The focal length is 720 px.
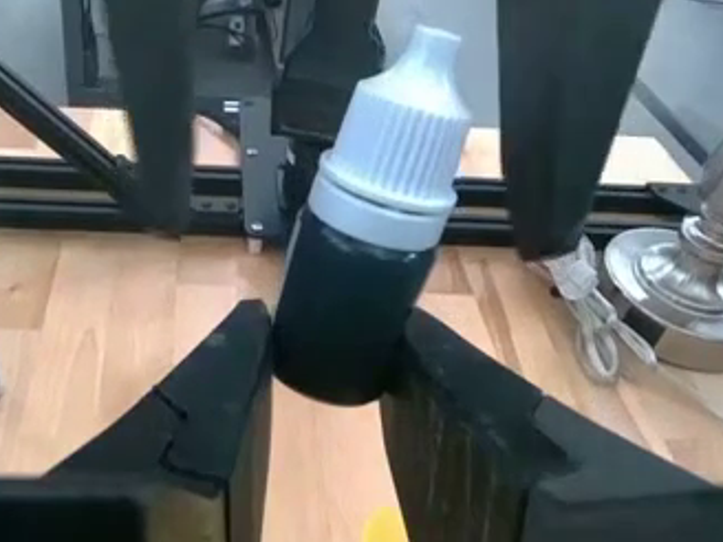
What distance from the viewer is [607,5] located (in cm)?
9.5

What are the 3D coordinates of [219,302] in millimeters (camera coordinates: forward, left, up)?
(532, 108, -24)

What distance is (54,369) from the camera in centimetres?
45.7

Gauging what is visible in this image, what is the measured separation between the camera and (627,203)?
70.2 centimetres

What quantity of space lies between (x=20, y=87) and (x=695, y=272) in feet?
1.70

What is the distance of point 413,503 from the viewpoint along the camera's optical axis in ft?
0.29

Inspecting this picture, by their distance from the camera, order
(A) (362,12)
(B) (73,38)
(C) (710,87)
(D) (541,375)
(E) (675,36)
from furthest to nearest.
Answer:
1. (E) (675,36)
2. (C) (710,87)
3. (B) (73,38)
4. (D) (541,375)
5. (A) (362,12)

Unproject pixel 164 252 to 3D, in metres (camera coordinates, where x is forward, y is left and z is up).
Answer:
(0.559, 0.159, 0.015)

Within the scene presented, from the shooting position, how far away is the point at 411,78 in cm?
8.8

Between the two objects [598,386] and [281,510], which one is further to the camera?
[598,386]

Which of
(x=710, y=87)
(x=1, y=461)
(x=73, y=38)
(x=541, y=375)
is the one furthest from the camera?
(x=710, y=87)

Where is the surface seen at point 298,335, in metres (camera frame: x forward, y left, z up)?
(0.096, 0.009, -0.009)

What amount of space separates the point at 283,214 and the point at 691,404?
0.33 meters

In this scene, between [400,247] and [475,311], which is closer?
[400,247]

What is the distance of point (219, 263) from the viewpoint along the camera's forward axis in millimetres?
564

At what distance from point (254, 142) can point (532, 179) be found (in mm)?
582

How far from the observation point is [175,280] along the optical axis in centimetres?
53.9

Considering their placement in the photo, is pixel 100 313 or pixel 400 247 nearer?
pixel 400 247

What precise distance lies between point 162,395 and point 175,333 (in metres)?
0.44

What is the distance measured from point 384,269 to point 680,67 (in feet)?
12.23

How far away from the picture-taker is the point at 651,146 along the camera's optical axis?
81.4cm

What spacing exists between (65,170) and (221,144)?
6.34 inches

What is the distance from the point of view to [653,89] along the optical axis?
320.4 centimetres
